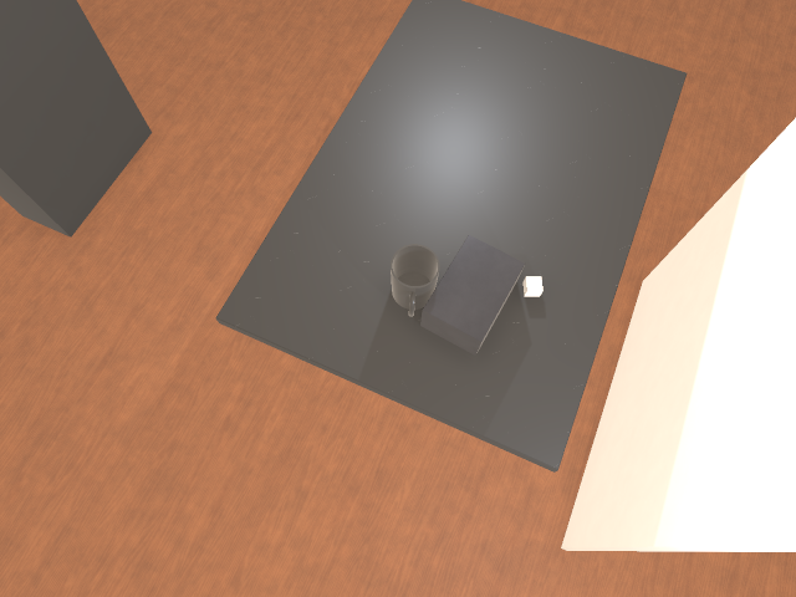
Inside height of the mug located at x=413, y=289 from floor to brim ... 10.0cm
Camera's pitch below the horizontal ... 66 degrees
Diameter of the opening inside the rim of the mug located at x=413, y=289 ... 7.9cm
